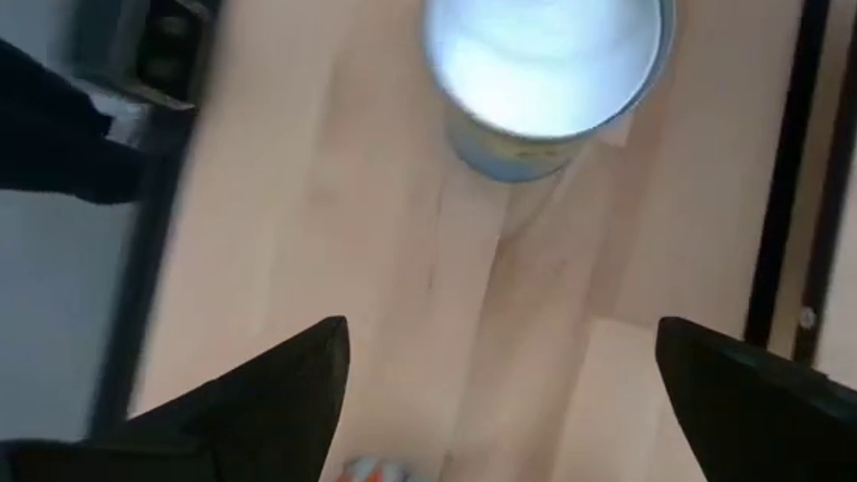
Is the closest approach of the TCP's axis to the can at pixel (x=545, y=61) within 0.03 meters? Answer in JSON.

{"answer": false}

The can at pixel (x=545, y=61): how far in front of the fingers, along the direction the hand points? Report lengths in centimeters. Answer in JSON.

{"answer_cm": 4}

